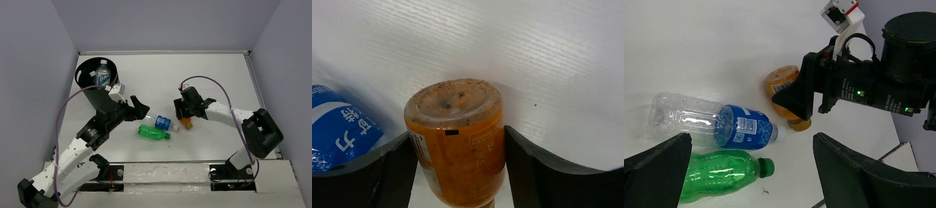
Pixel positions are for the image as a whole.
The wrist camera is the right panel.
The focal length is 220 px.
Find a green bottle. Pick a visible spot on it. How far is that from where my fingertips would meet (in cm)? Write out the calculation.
Where the fingertips would meet: pixel (752, 135), depth ≈ 14.9 cm
Green bottle: pixel (722, 173), depth ≈ 29.1 cm
Forward = object depth - fingertip depth = 29.1 - 14.9 = 14.2 cm
Right of the fingertips ≈ -4.4 cm
Down from the fingertips ≈ 6.6 cm
Total distance = √(forward² + right² + down²) = √(14.2² + (-4.4)² + 6.6²) = 16.3 cm
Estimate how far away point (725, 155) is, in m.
0.307
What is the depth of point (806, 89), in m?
0.306
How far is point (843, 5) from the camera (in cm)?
26.3
